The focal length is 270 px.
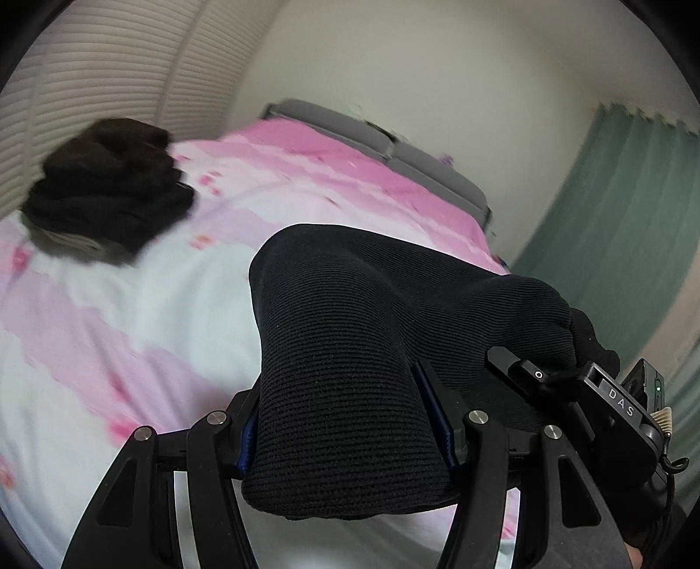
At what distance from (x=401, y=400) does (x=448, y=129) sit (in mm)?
2347

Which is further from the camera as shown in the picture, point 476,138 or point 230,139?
point 476,138

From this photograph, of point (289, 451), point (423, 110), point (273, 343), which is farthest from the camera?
point (423, 110)

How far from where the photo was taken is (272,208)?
2.013ft

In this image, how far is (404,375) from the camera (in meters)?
0.091

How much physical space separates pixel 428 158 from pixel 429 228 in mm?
1012

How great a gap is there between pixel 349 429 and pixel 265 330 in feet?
0.186

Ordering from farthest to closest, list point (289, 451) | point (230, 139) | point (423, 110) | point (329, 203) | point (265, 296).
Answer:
point (423, 110), point (230, 139), point (329, 203), point (265, 296), point (289, 451)

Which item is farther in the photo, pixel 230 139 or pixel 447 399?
pixel 230 139

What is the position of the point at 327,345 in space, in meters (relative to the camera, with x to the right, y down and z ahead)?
(-0.006, 0.016, 0.089)

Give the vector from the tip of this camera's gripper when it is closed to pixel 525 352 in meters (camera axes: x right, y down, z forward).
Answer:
(0.122, 0.003, 0.019)

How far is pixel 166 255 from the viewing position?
0.387 m

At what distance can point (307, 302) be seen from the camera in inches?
4.10

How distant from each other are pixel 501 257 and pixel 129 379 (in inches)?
110.08

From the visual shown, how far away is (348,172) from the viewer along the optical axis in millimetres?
1235

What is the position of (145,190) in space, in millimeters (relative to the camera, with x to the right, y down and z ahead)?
(-313, -167, 310)

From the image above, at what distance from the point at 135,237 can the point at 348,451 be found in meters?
0.423

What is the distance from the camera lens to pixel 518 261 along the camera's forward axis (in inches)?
86.63

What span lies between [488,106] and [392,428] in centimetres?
252.7

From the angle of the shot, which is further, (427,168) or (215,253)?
(427,168)

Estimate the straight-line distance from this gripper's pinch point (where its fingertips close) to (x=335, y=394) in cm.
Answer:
5.4

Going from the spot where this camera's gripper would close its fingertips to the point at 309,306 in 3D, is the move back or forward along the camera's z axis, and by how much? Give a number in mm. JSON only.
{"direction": "back", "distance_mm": 28}

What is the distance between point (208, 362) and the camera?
0.289 m

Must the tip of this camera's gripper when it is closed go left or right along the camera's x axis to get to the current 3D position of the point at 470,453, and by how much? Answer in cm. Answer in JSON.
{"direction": "right", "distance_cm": 3.7}

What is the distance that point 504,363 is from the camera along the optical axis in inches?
5.47

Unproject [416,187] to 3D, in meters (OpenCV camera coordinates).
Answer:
(0.429, -0.659, 1.482)

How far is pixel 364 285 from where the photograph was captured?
0.117 m
